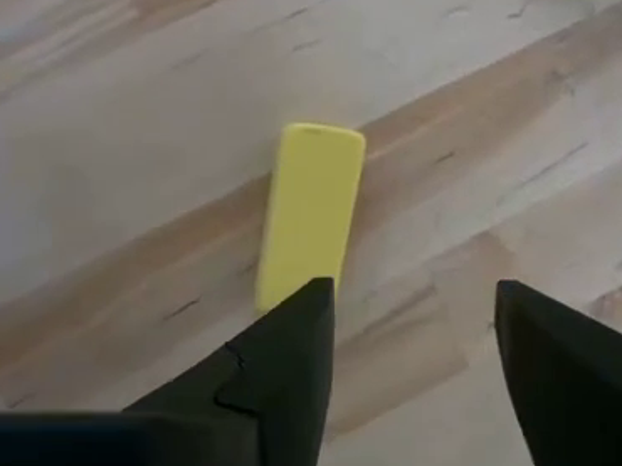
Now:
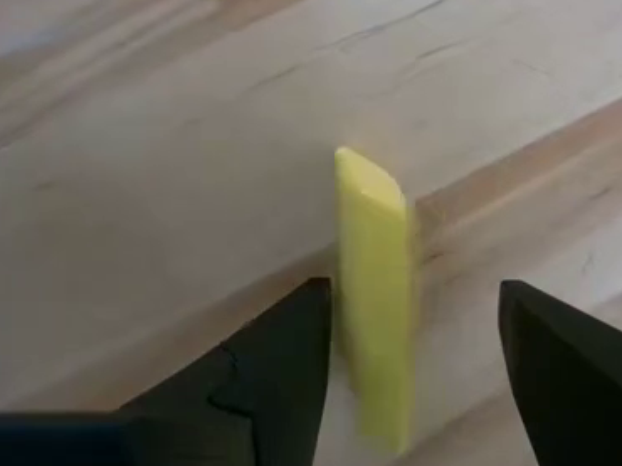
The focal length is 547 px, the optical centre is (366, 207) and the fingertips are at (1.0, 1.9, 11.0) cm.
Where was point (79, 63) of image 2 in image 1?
[42, 52]
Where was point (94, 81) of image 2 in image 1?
[52, 66]
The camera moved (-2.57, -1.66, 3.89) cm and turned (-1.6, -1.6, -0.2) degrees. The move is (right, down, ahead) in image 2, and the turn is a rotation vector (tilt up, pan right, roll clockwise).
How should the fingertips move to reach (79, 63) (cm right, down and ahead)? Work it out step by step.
Same point in image 1: (42, 52)
Lens distortion: small
Corrected for the turn = (42, 52) rotated by (1.6, 1.6, 0.2) degrees = (60, 37)
Parallax in y = 37 - 63 = -26 px
Pixels from centre = 37 - 207 = -170 px
Depth = (focal length * move down - pixels from centre * move ahead) / parallax = (547 * (-1.66) - (-170) * 3.89) / (-26) = (-908.02 - (-661.3)) / (-26) = -246.72 / (-26) = 9.5 cm
Right of the camera = (x - centre x) * depth / focal length = (79 - 366) * 9.5 / 547 = -5.0 cm
Down from the camera = (y - centre y) * depth / focal length = (63 - 207) * 9.5 / 547 = -2.5 cm
From the fingertips = (right, down, depth) - fingertips = (-5.0, -2.5, 9.5) - (1.0, 1.9, 11.0) = (-6.0, -4.4, -1.5) cm
Between the fingers? no
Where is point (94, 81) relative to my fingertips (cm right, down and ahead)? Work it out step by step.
Same point in image 1: (52, 66)
Lens distortion: small
Corrected for the turn = (52, 66) rotated by (1.6, 1.6, 0.2) degrees = (70, 51)
Parallax in y = 51 - 81 = -30 px
Pixels from centre = 51 - 207 = -156 px
Depth = (focal length * move down - pixels from centre * move ahead) / parallax = (547 * (-1.66) - (-156) * 3.89) / (-30) = (-908.02 - (-606.84)) / (-30) = -301.18 / (-30) = 10.0 cm
Right of the camera = (x - centre x) * depth / focal length = (94 - 366) * 10.0 / 547 = -5.0 cm
Down from the camera = (y - centre y) * depth / focal length = (81 - 207) * 10.0 / 547 = -2.3 cm
From the fingertips = (right, down, depth) - fingertips = (-5.0, -2.3, 10.0) - (1.0, 1.9, 11.0) = (-6.0, -4.2, -1.0) cm
Between the fingers? no
